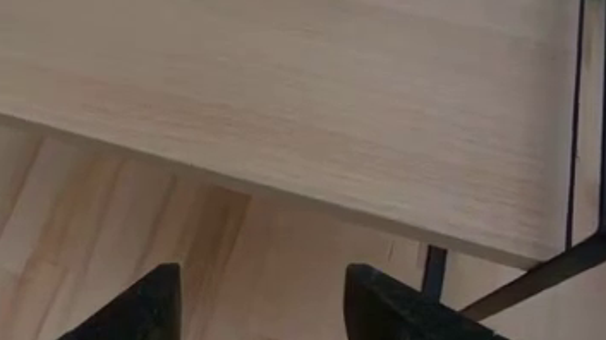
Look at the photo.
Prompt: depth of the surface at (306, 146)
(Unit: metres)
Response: 0.208

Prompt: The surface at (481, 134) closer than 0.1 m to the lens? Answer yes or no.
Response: no

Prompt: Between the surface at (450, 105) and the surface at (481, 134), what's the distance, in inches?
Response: 0.6

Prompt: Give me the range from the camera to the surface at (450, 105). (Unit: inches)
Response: 8.8

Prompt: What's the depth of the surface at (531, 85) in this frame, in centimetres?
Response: 23.2

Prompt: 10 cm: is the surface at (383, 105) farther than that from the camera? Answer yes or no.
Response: yes

